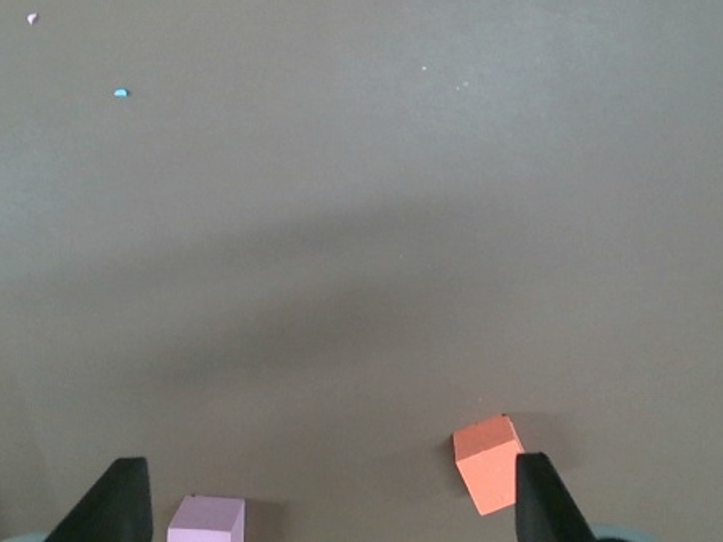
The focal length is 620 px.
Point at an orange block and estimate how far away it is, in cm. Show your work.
Position in the image: (488, 446)
Endpoints: (477, 423), (508, 505)
Size in the image = √((508 - 477)² + (505 - 423)²) = 88 px
Physical size ≈ 8.0 cm
Distance from the camera = focal length × physical size / size in the image = 620 × 8.0 / 88 = 56.4 cm
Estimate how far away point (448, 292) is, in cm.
60.5
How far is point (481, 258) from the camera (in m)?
0.598
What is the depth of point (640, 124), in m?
0.571
